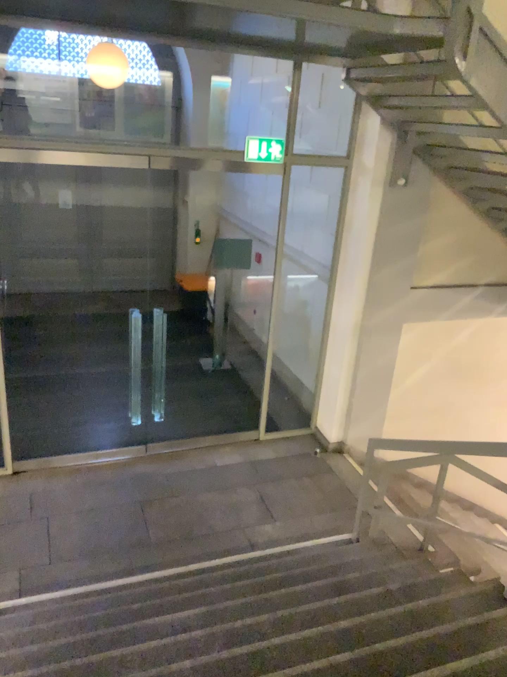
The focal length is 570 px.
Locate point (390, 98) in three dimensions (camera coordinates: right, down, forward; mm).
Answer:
(1074, -1808, 4391)

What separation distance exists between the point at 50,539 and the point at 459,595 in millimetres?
3076

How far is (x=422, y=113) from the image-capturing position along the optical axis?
441cm

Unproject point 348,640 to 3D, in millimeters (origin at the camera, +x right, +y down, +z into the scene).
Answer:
(446, 1432, 2625)

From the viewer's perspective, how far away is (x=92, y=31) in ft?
12.4

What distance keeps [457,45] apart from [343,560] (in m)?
3.28

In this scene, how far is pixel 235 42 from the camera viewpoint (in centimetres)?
403

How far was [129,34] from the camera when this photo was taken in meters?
3.83

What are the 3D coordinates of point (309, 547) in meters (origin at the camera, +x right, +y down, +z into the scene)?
(0.42, 1.62, 4.25)

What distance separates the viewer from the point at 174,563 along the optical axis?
4168mm

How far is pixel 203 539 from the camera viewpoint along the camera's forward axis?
4.55m

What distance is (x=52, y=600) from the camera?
3.61 meters

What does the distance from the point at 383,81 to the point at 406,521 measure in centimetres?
349

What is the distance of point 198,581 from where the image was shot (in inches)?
145

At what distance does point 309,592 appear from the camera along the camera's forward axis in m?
3.27
